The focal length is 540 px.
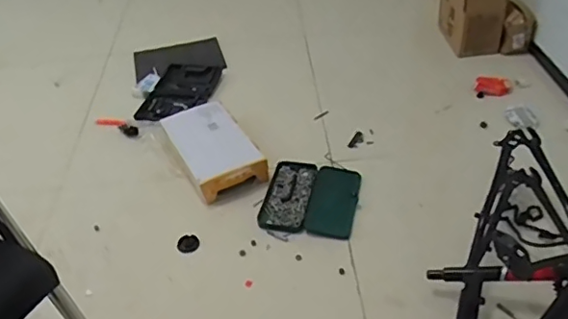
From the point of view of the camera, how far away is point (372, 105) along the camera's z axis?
1.749 metres

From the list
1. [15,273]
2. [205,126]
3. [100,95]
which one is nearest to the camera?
[15,273]

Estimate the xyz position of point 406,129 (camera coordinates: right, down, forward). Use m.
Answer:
(0.377, -0.093, 1.661)

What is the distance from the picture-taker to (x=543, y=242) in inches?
49.87

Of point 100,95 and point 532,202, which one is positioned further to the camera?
point 100,95

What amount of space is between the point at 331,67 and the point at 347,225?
0.793 metres

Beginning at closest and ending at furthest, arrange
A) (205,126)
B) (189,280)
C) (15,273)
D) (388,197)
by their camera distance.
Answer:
(15,273) → (189,280) → (388,197) → (205,126)

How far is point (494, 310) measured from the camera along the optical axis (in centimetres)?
118.0

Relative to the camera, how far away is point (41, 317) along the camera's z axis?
116.3 centimetres

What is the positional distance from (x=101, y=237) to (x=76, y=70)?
3.073 ft

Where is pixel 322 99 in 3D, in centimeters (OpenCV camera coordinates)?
(12.9, -20.5, 183.9)

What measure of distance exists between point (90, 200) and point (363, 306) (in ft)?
2.731

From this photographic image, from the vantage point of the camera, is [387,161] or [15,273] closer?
[15,273]

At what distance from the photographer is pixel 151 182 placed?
5.072 feet

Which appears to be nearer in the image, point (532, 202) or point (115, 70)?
point (532, 202)

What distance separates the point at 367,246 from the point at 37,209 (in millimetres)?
949

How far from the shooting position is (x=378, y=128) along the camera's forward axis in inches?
65.74

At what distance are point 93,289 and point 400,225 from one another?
2.536ft

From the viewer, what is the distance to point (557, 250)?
121.8 centimetres

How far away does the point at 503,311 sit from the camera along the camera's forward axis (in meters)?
1.173

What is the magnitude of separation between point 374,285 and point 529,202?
0.484 metres

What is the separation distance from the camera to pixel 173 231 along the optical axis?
1.392 m

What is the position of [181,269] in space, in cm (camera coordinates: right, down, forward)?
(-25.0, 26.8, 131.6)
